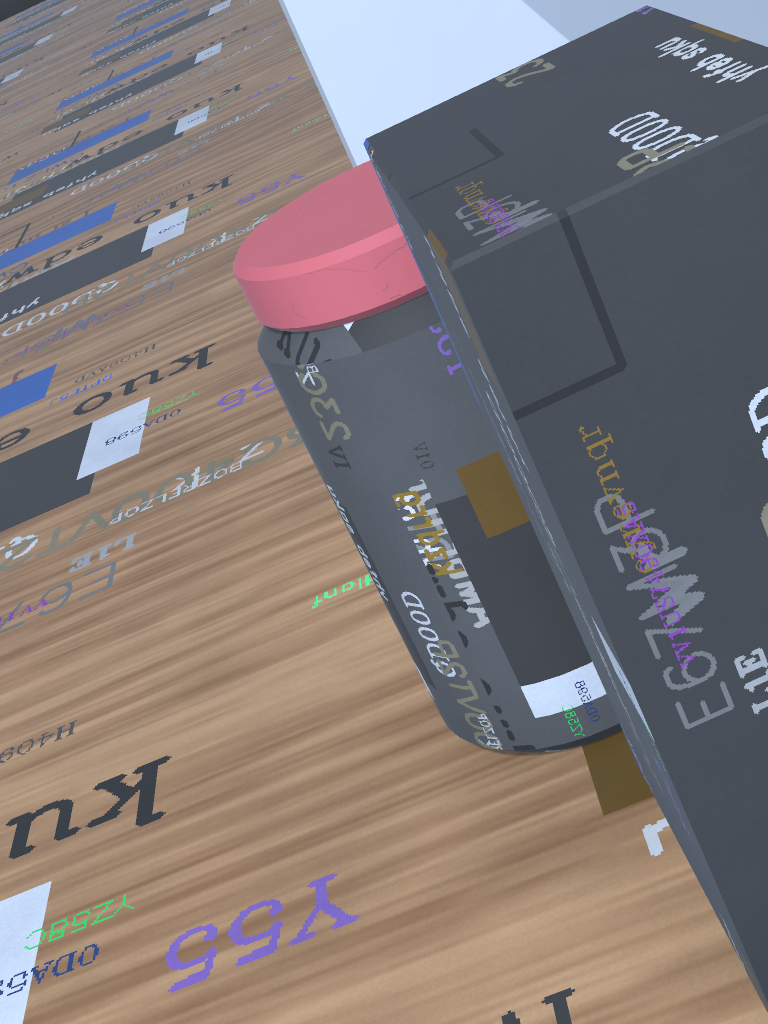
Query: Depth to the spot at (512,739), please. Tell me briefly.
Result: The range from the camera to the spot at (512,739) is 14.1 in.
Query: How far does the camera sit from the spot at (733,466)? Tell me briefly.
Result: Along the camera's viewing axis, the spot at (733,466) is 8.5 in out.
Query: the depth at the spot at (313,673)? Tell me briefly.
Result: Measured from the camera, the spot at (313,673) is 17.3 in away.
